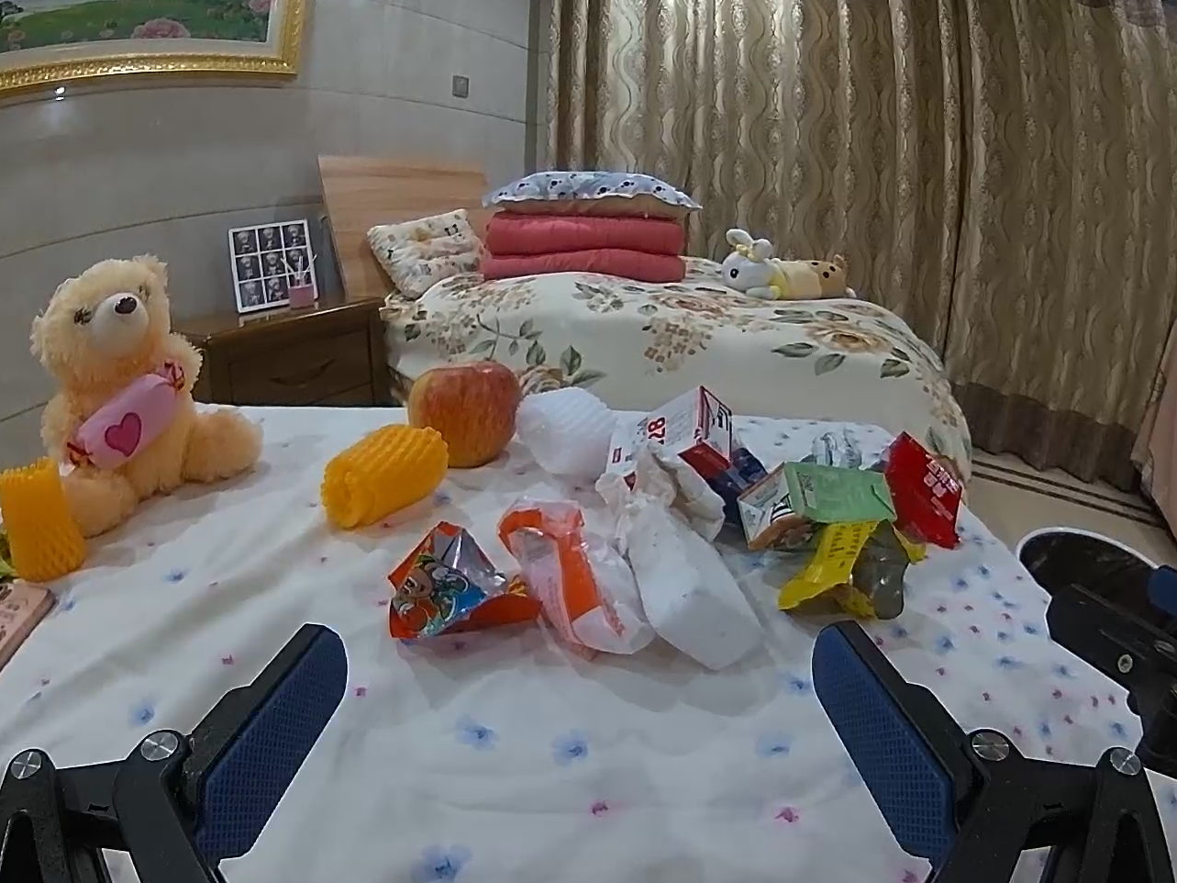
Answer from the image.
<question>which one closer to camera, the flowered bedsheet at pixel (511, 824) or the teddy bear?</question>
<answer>flowered bedsheet</answer>
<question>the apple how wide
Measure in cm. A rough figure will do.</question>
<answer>8</answer>
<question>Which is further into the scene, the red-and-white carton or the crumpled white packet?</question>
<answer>red-and-white carton</answer>
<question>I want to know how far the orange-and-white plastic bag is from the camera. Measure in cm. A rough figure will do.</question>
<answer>25</answer>
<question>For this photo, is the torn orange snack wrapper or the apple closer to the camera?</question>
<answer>torn orange snack wrapper</answer>
